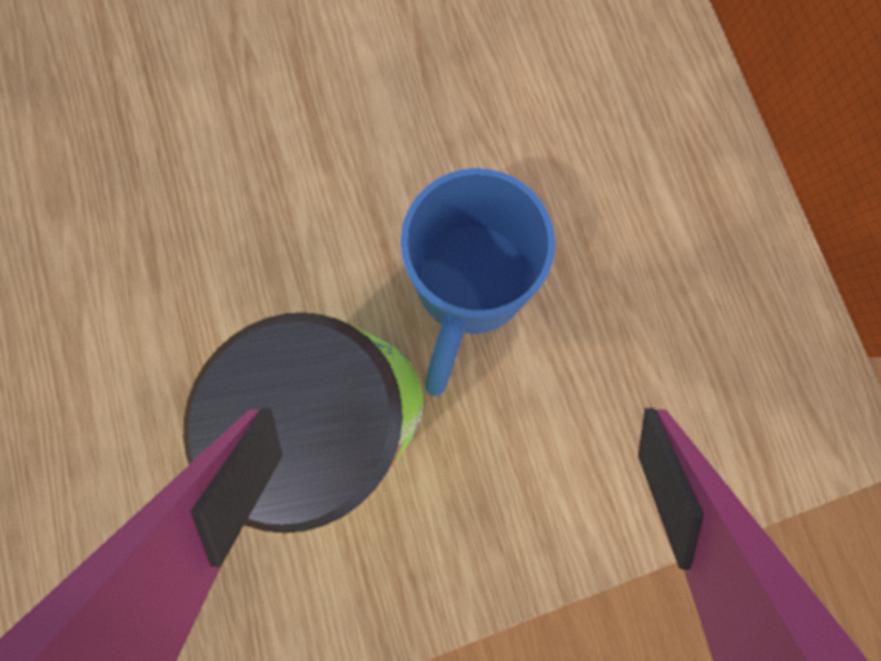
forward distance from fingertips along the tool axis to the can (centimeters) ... 3.8
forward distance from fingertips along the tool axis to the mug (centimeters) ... 17.6
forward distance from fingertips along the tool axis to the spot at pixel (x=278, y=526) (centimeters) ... 1.8
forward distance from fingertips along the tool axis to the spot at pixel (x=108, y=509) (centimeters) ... 8.7
